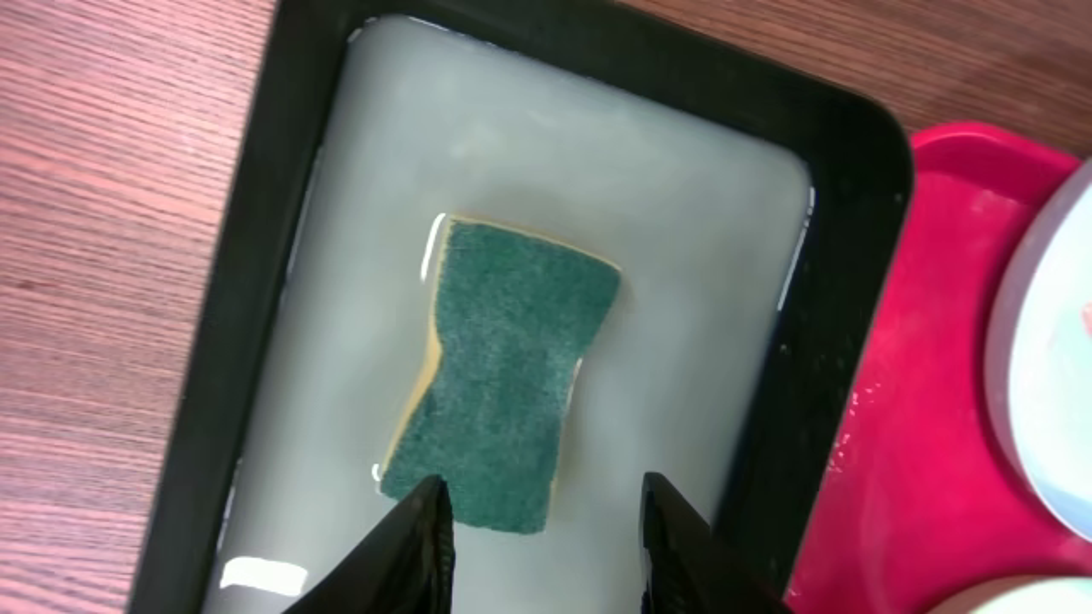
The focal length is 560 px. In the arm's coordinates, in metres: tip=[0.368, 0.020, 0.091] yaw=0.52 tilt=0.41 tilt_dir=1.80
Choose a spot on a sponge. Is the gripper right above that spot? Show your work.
Sponge: pixel (524, 290)
Going straight down, the gripper lands at: (512, 404)
Offset right in the image ≈ 0.003 m
Offset up in the image ≈ 0.034 m
Image right, in the arm's axes = (cos(yaw), sin(yaw)) = (cos(0.52), sin(0.52)) = (0.868, 0.497)
Image up, in the arm's axes = (-sin(yaw), cos(yaw)) = (-0.497, 0.868)
Move = offset right * image right + offset up * image up = 0.003 * (0.868, 0.497) + 0.034 * (-0.497, 0.868) = (-0.014, 0.031) m
Target = tip + move = (0.368, 0.020) + (-0.014, 0.031) = (0.354, 0.051) m
Length of the move = sqrt((-0.014)^2 + 0.031^2) = 0.034 m
Lined up (within 0.02 m)? 0.034 >= 0.02, so no
